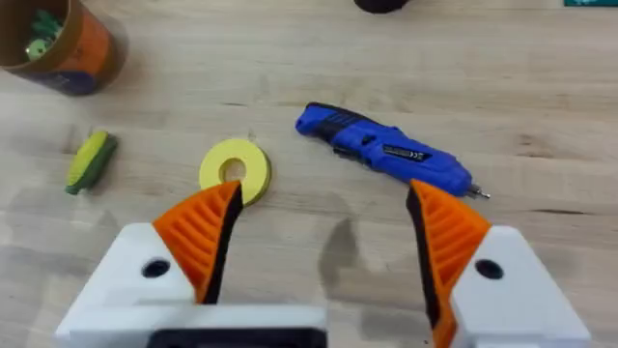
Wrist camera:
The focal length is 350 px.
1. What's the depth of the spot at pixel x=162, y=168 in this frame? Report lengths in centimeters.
It's roughly 47.8cm from the lens.
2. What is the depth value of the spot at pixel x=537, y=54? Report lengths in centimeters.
I'd estimate 41.7cm.
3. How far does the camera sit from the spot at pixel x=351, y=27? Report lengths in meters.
0.477m or so.
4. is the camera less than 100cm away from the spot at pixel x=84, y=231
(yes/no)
yes
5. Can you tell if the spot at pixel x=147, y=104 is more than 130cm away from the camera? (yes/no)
no
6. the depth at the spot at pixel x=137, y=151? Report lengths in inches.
Close to 19.4in.
